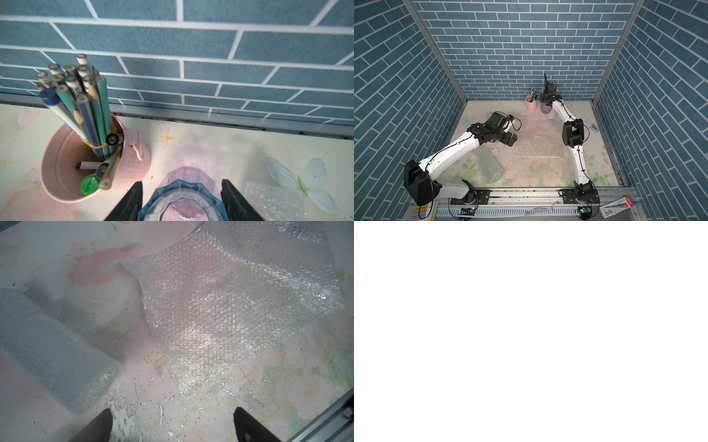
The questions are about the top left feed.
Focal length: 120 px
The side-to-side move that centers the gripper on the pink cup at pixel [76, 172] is 13.8 cm left.
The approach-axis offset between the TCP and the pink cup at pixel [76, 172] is 5.4 cm.
